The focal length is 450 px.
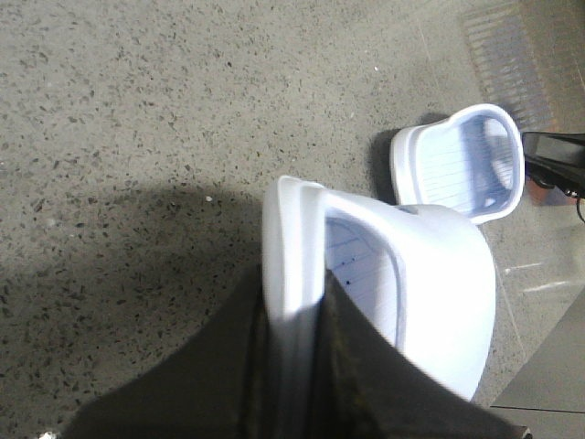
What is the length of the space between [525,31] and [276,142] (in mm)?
641

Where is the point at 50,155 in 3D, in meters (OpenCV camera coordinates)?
(-0.094, -0.017, 0.176)

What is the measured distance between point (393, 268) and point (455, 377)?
5.5cm

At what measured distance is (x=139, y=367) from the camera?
0.584ft

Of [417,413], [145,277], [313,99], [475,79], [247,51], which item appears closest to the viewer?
[417,413]

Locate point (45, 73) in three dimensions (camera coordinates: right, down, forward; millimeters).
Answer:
(-100, -51, 182)

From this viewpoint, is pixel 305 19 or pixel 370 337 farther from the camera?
pixel 305 19

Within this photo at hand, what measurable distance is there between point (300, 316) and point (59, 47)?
0.523 ft

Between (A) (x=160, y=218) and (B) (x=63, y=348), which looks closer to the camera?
(B) (x=63, y=348)

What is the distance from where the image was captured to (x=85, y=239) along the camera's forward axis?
0.176m

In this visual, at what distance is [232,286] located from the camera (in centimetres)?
21.7

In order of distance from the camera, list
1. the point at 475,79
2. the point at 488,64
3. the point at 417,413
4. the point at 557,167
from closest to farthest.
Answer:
1. the point at 417,413
2. the point at 557,167
3. the point at 475,79
4. the point at 488,64

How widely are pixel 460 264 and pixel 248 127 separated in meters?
0.135

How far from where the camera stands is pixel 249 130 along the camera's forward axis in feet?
0.825

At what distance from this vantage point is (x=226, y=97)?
246 millimetres

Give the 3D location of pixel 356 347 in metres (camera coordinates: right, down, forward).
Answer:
(0.011, 0.027, 0.081)

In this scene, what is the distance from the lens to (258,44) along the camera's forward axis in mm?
275

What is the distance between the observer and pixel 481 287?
0.185 meters

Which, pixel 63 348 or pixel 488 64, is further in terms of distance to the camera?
pixel 488 64

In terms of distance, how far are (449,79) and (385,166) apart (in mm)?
184

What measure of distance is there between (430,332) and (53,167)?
0.508 ft

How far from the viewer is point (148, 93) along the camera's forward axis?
0.213 metres

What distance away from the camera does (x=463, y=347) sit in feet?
0.572
